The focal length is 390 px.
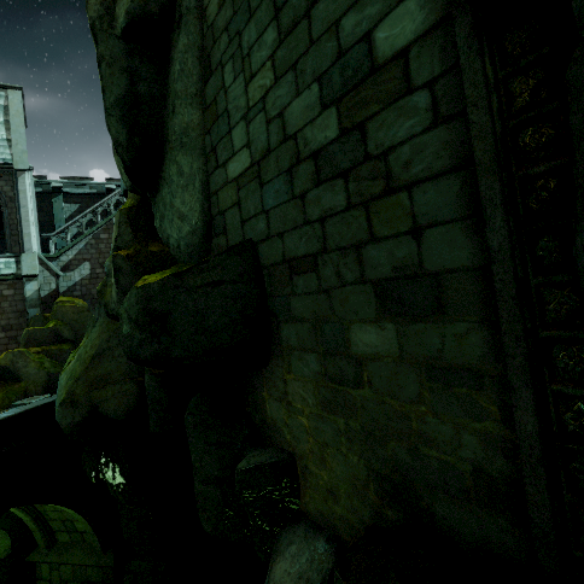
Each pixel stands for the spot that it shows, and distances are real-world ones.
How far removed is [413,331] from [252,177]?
13.1ft

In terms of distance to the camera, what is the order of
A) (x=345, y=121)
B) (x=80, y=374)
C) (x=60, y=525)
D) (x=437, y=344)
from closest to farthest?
(x=437, y=344) < (x=345, y=121) < (x=80, y=374) < (x=60, y=525)

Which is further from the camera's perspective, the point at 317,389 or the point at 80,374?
the point at 80,374

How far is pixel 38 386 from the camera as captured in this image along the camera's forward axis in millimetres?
18429

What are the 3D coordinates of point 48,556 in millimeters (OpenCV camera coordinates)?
(-9245, 10102, 16287)

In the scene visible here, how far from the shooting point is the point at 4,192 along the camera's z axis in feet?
78.1

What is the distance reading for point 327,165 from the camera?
4.77 meters

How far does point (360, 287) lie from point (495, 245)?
5.87 ft

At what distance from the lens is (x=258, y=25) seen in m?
5.78

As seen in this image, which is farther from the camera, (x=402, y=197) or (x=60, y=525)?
(x=60, y=525)

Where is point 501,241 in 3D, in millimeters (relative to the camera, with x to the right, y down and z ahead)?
(1663, -398, 2925)

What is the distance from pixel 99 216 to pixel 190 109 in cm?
2142

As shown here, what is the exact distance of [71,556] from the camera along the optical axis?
52.4 ft

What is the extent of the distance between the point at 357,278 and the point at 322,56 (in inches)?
109

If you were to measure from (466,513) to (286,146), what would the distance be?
4898 millimetres

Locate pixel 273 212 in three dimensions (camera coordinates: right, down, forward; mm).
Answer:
(-279, -1259, 6072)

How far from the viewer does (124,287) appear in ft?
37.8

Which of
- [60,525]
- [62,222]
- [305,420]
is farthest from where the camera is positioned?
[62,222]

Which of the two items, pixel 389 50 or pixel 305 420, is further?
pixel 305 420

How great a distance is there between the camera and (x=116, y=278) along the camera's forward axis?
11568 mm

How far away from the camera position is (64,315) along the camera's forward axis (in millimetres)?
22256

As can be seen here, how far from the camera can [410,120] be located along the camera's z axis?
358 centimetres

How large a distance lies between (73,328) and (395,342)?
22.1m
